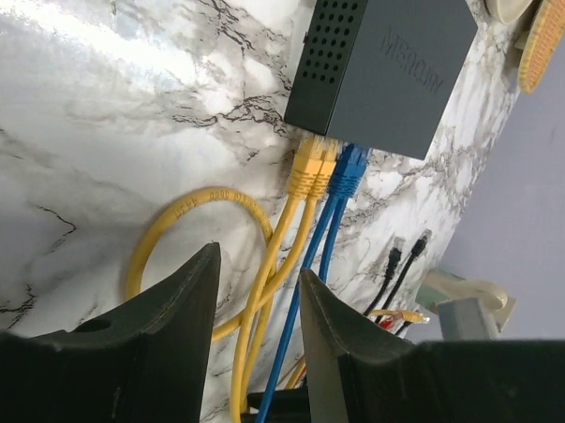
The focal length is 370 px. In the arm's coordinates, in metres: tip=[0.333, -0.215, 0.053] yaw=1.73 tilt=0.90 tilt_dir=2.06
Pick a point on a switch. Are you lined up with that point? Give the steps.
Switch: pixel (385, 65)
Going straight down, the gripper lands at: (200, 240)
Gap right in the image ~ 0.098 m
Gap up in the image ~ 0.064 m
Image right, in the arm's axes = (cos(yaw), sin(yaw)) = (cos(1.73), sin(1.73)) = (-0.159, 0.987)
Image up, in the arm's axes = (-sin(yaw), cos(yaw)) = (-0.987, -0.159)
Move = gap right * image right + gap up * image up = 0.098 * (-0.159, 0.987) + 0.064 * (-0.987, -0.159) = (-0.079, 0.087) m
New position = tip + move = (0.333, -0.215) + (-0.079, 0.087) = (0.254, -0.128) m
Length of the move = sqrt((-0.079)**2 + 0.087**2) = 0.118 m
Lined up (within 0.02 m)? 0.118 >= 0.02, so no
